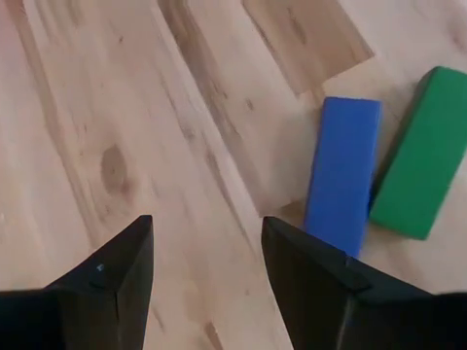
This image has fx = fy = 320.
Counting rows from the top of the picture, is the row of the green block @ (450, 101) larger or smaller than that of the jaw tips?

The row number is smaller for the green block @ (450, 101).

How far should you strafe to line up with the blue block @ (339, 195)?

5.5cm right, approximately.

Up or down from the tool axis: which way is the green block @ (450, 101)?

Shift up.

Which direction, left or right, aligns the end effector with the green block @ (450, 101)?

Right, no doubt.

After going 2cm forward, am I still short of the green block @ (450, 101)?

yes

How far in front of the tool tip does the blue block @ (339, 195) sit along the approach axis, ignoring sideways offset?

I'd say 3.0cm.

